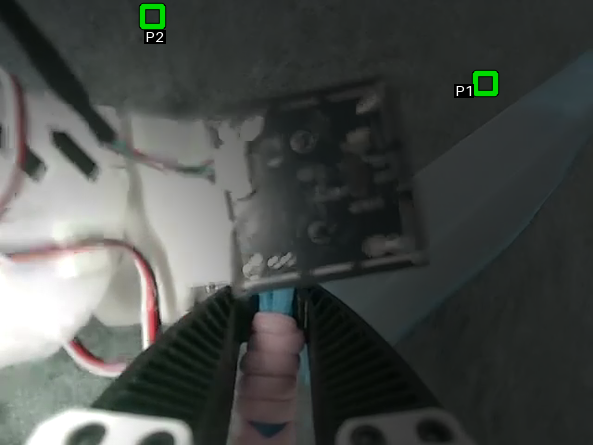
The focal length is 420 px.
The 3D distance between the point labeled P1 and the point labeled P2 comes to 23.7 centimetres.
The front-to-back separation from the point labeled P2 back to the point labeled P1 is 5.4 centimetres.
